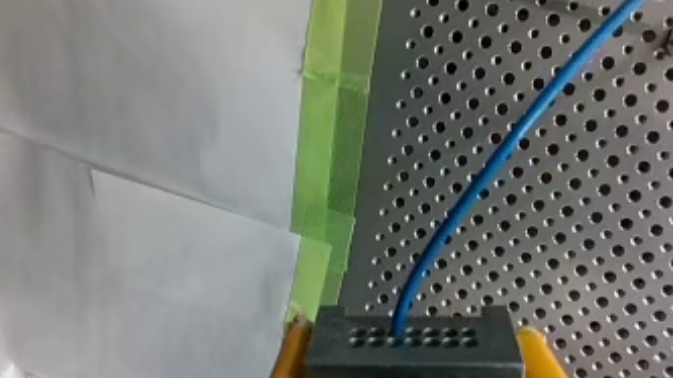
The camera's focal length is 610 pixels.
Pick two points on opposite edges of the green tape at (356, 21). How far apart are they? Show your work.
Real size ≈ 5.0 cm
Edge pixels: (297, 151), (361, 159)
Apparent size = √((361 − 297)² + (159 − 151)²) = 64 px
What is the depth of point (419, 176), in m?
0.445
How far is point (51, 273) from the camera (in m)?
0.569
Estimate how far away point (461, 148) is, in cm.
43.2
